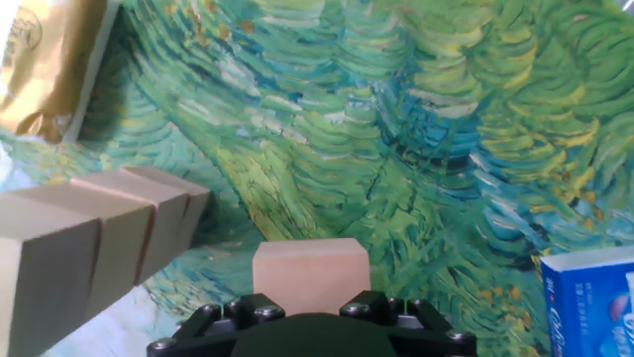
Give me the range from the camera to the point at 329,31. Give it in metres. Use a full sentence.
The point at 329,31 appears at a camera distance of 0.397 metres.
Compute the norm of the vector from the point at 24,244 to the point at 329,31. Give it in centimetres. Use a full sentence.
The segment joining the point at 24,244 and the point at 329,31 has a length of 29.7 centimetres.
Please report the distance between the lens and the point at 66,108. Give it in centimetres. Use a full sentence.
Looking through the camera, the point at 66,108 is about 36.8 centimetres away.
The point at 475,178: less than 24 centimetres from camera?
no
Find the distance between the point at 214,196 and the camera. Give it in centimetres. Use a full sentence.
Measured from the camera, the point at 214,196 is 40.8 centimetres away.
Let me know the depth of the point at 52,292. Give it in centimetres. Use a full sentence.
The camera sees the point at 52,292 at a depth of 20.0 centimetres.
